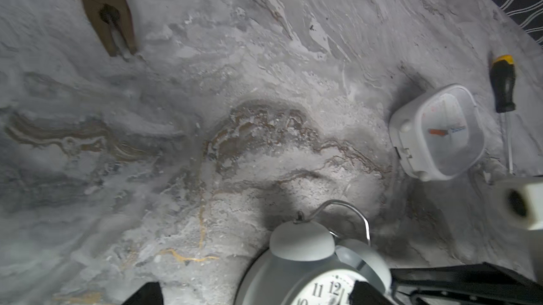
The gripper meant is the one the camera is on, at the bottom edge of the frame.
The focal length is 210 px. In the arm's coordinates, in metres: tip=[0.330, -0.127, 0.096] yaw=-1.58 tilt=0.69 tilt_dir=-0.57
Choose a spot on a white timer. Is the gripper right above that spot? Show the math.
White timer: pixel (437, 134)
Going straight down, the gripper lands at: (216, 252)
Error right in the picture ≈ 0.239 m
Error up in the picture ≈ 0.108 m
Picture right, in the arm's axes = (cos(yaw), sin(yaw)) = (cos(-1.58), sin(-1.58)) = (-0.009, -1.000)
Picture up, in the arm's axes = (-sin(yaw), cos(yaw)) = (1.000, -0.009)
Move = error right × picture right + error up × picture up = 0.239 × (-0.009, -1.000) + 0.108 × (1.000, -0.009) = (0.106, -0.240) m
Goal = tip + move = (0.330, -0.127) + (0.106, -0.240) = (0.436, -0.367) m
Distance to move = √(0.106² + (-0.240)²) = 0.262 m
Lined up (within 0.02 m)? 0.262 ≥ 0.02, so no
